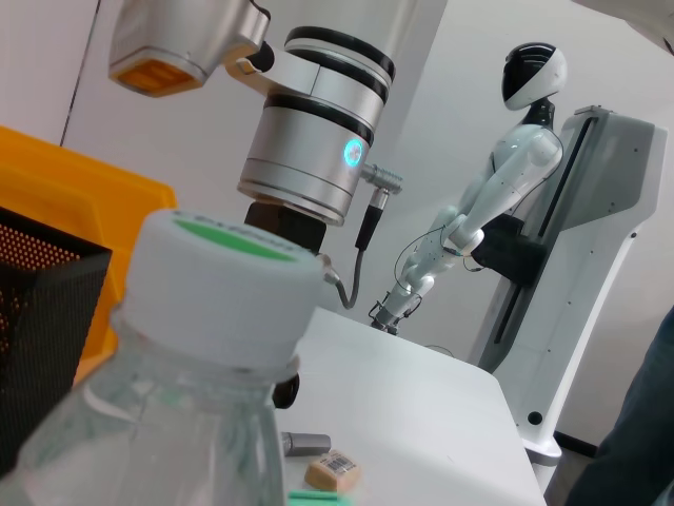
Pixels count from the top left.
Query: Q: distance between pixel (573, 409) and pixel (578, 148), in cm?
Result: 143.6 centimeters.
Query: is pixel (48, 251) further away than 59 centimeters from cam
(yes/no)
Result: No.
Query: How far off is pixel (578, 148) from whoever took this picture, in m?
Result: 1.985 meters.
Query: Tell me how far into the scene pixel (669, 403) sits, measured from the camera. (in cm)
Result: 128.4 centimeters.
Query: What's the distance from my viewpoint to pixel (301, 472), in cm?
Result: 39.2 centimeters.
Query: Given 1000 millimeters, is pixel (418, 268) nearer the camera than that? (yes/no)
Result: No.
